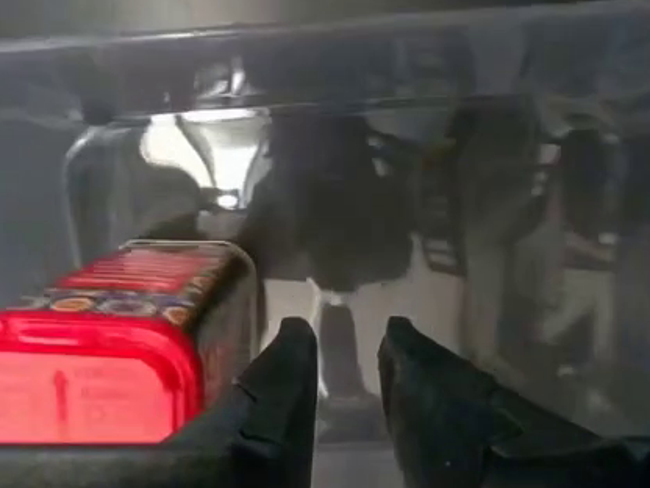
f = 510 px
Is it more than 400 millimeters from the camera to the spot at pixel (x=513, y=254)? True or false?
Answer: false
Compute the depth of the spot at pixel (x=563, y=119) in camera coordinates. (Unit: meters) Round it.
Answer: 0.16
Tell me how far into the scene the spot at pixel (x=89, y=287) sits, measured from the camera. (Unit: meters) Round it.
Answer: 0.11
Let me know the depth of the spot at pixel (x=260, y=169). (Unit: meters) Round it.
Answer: 0.16
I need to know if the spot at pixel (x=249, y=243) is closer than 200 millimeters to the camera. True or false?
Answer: true
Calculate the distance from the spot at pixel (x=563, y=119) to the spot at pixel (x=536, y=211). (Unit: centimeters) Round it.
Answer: 3
